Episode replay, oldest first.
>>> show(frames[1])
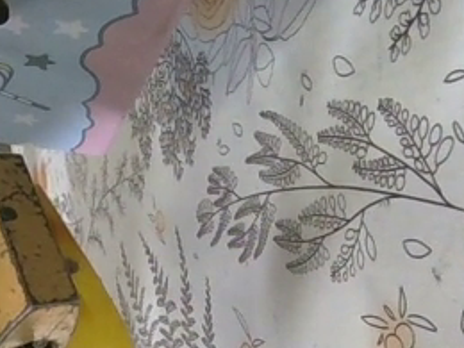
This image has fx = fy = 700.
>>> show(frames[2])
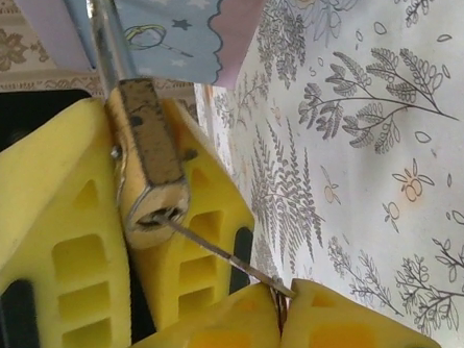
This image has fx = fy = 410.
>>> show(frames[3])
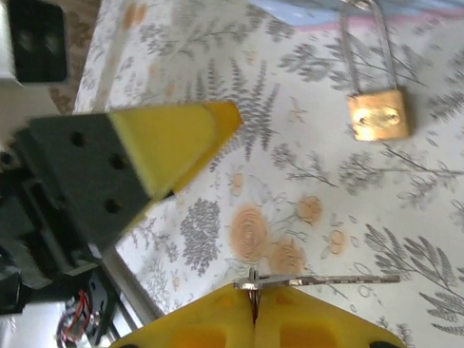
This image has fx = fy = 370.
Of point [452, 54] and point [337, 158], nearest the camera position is point [452, 54].
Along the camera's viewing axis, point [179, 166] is 0.14 m out.
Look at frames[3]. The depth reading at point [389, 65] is 0.20 m.
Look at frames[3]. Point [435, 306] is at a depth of 0.17 m.
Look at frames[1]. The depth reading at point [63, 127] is 0.19 m.
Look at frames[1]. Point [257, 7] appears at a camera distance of 0.16 m.
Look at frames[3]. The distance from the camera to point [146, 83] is 0.44 m.
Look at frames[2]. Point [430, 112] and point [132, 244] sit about 0.08 m from each other.
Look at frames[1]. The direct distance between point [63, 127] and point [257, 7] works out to 0.06 m.
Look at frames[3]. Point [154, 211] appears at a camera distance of 0.38 m.
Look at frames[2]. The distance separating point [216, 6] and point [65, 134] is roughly 0.07 m.
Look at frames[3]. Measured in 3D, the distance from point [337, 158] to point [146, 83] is 0.29 m.
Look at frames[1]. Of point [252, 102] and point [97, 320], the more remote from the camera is point [252, 102].
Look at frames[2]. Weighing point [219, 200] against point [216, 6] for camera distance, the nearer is point [219, 200].
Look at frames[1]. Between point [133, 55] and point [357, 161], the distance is 0.06 m.
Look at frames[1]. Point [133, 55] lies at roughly 0.16 m from the camera.
